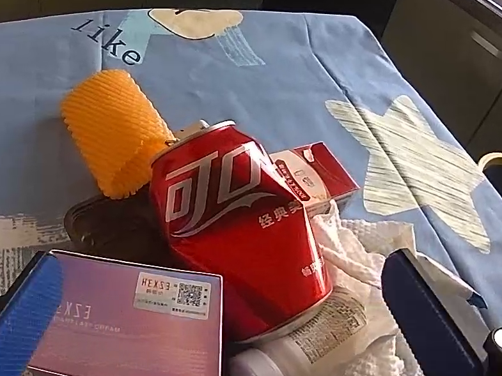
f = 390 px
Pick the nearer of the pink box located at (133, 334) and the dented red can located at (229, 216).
The pink box.
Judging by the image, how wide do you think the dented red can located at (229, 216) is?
0.066 m.
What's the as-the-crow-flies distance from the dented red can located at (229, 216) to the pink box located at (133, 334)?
0.079 m.
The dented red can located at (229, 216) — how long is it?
0.107 m.
